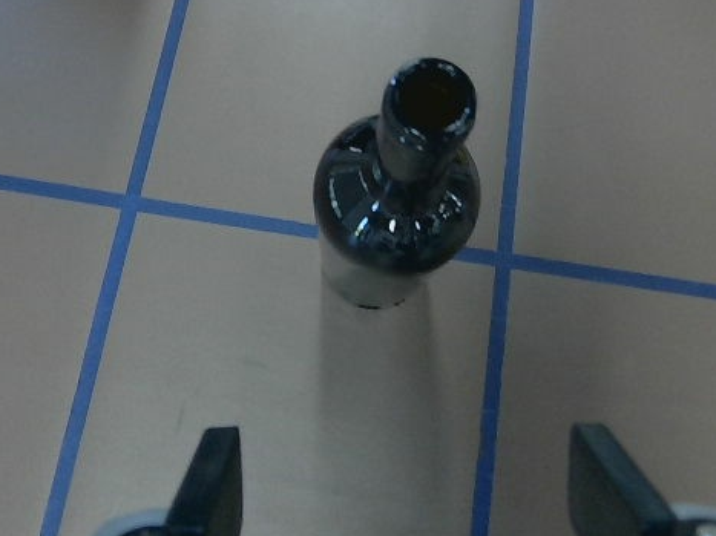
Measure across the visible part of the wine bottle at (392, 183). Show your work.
Actual size: about 6.9 cm
Edge pixels: (314, 186), (479, 180)
Size in the image = sqrt((479 - 314)^2 + (186 - 180)^2) = 165 px
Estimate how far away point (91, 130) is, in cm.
46.5
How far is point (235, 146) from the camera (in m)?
0.466
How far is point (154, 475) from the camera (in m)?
0.408
